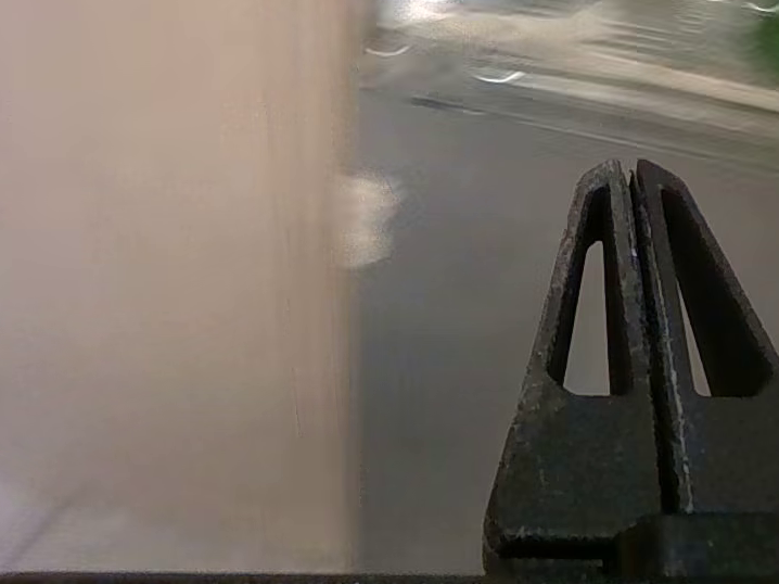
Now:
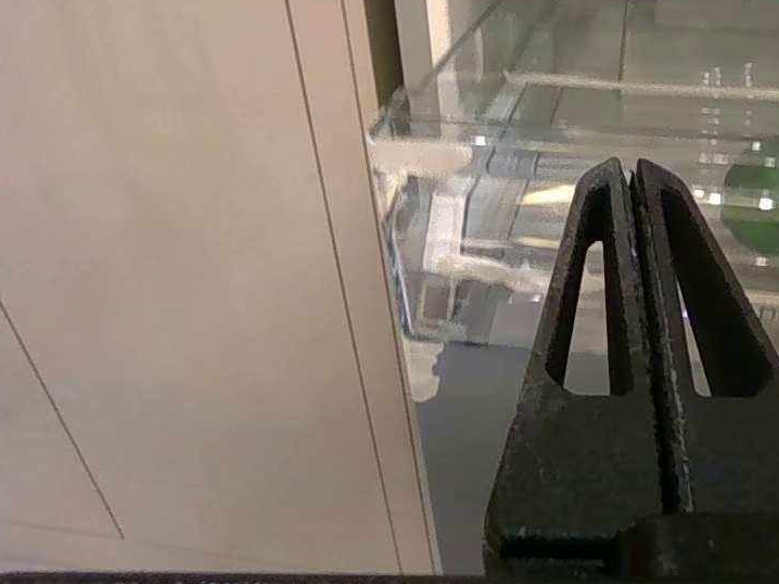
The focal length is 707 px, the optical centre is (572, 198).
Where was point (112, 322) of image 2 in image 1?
[12, 153]
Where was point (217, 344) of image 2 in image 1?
[133, 192]
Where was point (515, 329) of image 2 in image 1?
[507, 76]
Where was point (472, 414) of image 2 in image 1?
[418, 286]
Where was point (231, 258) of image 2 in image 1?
[163, 85]
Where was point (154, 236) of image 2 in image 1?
[76, 47]
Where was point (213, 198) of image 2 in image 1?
[152, 5]
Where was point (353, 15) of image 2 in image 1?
out of view
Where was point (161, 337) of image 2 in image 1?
[68, 177]
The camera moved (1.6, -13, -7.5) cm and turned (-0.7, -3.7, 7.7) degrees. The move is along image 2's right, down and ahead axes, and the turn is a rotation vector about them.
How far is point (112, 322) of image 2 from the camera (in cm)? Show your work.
In image 1: (12, 153)
Lens distortion: too large to triangulate
Estimated depth: about 83.5 cm
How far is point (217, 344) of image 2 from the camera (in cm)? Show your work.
In image 1: (133, 192)
Lens distortion: small
Corrected for the turn = (133, 192) rotated by (0.7, 3.7, -7.7) degrees = (196, 237)
Shift in y = 237 - 344 = -107 px
Pixels from centre = 237 - 198 = 39 px
Depth = (focal length * move down - pixels from centre * move ahead) / shift = (707 * (-13) - 39 * (-7.5)) / (-107) = (-9191 - (-292.5)) / (-107) = -8898.5 / (-107) = 83.2 cm
